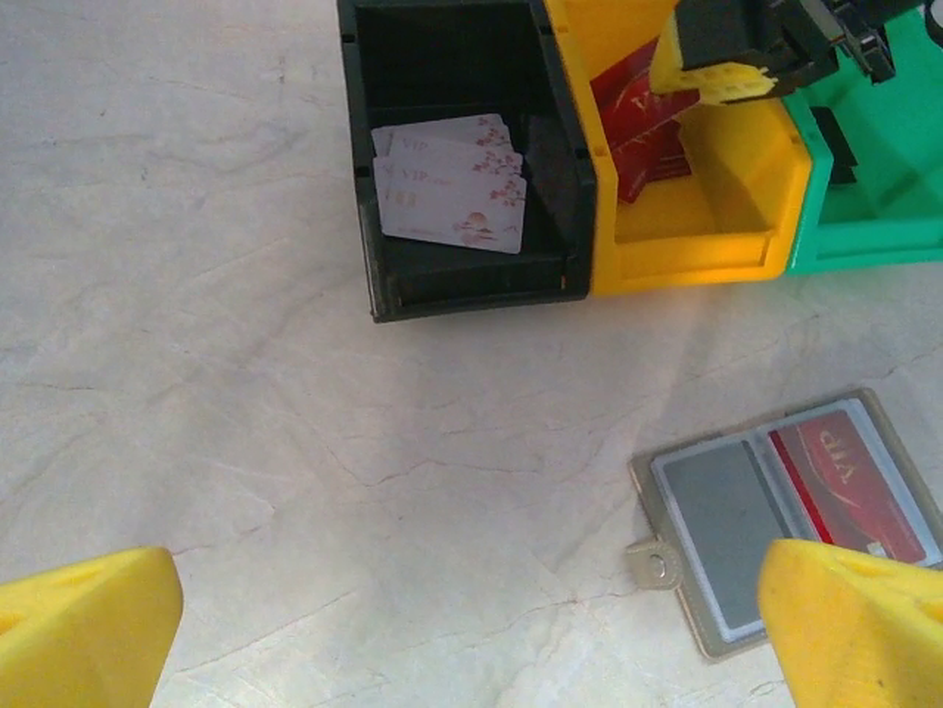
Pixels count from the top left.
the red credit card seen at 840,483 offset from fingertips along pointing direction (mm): 184
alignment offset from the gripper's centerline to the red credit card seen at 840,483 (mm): right 207, then down 128
